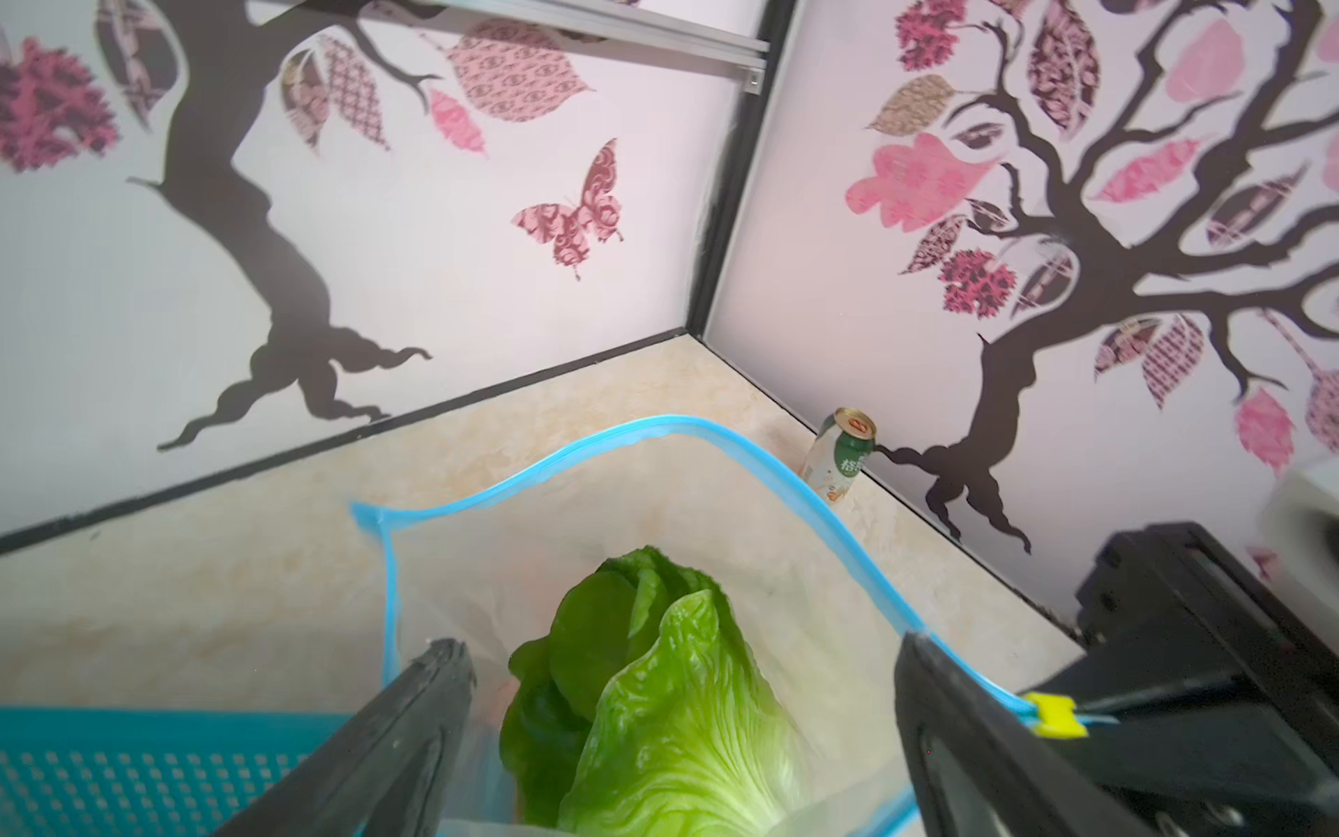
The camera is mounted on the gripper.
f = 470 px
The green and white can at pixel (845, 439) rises 12 centimeters from the table.
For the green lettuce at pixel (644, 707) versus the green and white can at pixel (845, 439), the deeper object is the green and white can.
